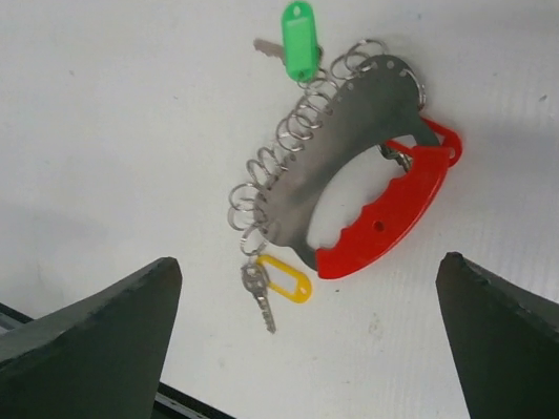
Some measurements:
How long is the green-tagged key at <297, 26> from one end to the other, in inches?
~2.0 inches

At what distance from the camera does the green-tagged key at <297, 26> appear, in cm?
~28.0 centimetres

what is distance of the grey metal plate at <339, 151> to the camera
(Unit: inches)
~11.0 inches

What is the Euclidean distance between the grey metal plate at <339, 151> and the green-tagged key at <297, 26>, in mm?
~82 millimetres

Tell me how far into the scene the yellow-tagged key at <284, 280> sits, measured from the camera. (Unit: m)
~0.321 metres

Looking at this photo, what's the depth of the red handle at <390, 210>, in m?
~0.264 metres

